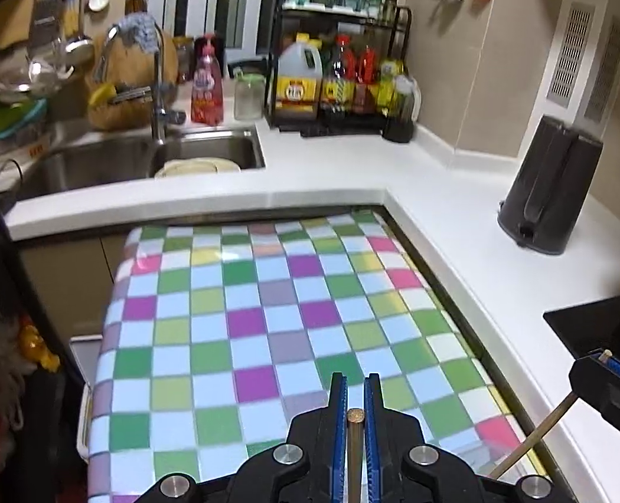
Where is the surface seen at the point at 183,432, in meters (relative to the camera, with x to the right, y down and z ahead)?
(-0.141, 0.187, 0.336)

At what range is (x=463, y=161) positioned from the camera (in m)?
0.858

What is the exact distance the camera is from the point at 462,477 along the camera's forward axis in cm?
6.1

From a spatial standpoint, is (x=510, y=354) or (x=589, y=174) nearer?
(x=510, y=354)

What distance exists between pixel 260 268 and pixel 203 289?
0.095 metres

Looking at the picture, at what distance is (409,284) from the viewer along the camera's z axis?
0.552 metres

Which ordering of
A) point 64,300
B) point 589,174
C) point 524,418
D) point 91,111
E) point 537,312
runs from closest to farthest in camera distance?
point 524,418, point 537,312, point 589,174, point 64,300, point 91,111

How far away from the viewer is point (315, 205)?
0.716 m

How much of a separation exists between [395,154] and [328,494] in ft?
3.076

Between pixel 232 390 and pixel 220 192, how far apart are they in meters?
0.397

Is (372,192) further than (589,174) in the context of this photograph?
Yes

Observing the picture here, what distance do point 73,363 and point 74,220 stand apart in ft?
1.406

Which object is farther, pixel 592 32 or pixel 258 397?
pixel 592 32

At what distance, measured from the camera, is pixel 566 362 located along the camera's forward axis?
1.227 ft

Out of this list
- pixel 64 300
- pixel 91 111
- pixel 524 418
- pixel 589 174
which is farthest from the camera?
pixel 91 111

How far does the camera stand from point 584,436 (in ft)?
0.922

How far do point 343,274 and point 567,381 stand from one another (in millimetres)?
362

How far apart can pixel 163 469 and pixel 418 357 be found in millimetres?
335

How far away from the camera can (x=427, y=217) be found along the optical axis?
64.4 centimetres

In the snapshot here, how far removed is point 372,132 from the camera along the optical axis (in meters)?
1.053

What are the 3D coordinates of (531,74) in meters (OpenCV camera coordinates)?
(0.543, -0.479, 0.728)

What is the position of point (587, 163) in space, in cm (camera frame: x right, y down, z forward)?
(47.5, -17.2, 48.8)

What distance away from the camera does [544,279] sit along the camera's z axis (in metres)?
0.522
